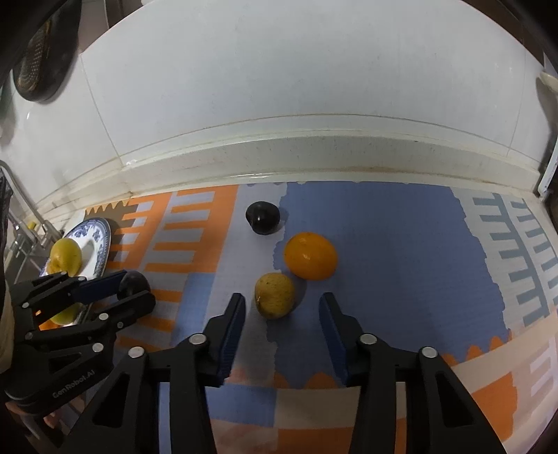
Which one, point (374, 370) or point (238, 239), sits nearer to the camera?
point (374, 370)

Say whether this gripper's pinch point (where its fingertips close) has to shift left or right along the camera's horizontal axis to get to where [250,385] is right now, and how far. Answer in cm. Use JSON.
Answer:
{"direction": "left", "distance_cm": 1.9}

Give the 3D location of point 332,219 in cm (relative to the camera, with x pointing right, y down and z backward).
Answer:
(4.2, -1.8, -17.8)

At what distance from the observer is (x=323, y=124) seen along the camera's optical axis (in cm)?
19.8

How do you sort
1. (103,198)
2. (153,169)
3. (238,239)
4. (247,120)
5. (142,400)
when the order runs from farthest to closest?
(103,198) → (153,169) → (247,120) → (238,239) → (142,400)

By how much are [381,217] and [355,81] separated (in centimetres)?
13.7

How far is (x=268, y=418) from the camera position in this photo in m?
0.090

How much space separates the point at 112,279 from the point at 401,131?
1.024 ft

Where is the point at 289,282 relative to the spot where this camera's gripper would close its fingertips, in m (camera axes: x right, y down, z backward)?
(0.003, -0.012, 0.004)

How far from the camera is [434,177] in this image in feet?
0.664

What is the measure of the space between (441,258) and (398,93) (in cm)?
16.8

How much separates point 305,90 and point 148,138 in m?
0.199

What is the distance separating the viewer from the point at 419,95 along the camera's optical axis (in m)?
0.154

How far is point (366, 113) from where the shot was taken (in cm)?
18.5

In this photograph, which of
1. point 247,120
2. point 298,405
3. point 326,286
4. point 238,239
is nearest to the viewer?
point 298,405

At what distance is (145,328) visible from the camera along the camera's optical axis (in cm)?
13.1

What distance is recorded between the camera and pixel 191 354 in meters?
0.066

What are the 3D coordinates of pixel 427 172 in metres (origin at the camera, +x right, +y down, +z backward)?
(0.176, -0.082, -0.209)

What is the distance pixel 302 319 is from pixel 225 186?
0.525 feet

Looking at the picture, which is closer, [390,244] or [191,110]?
[390,244]

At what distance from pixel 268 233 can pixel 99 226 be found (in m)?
0.232

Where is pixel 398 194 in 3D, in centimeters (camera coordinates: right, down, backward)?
(11.5, -4.6, -18.8)

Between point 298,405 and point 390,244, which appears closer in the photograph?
point 298,405

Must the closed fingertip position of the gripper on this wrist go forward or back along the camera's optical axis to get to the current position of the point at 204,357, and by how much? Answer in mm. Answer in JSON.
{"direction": "back", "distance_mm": 60}

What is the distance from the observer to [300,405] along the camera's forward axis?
0.094 metres

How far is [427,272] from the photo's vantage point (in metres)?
0.134

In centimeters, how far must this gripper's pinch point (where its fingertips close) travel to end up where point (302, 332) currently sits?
2.4
